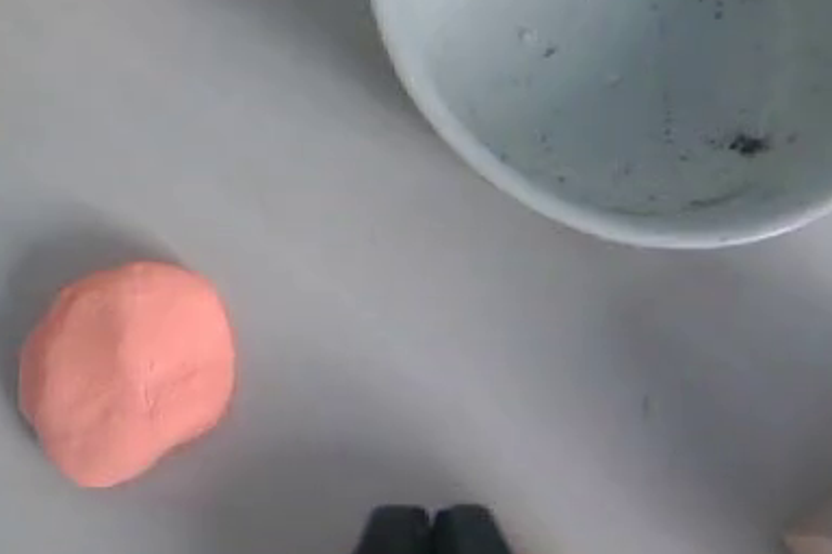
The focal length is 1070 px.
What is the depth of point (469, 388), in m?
0.262
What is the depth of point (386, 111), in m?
0.275
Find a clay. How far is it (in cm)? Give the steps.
Position in the image: (128, 364)
Opposite edges: (31, 423), (224, 310)
Size in the image = √((224 - 31)² + (423 - 310)²) = 224 px
Real size ≈ 4.9 cm
Distance = focal length × real size / size in the image = 1070 × 4.9 / 224 = 23.4 cm
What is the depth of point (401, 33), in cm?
22.3
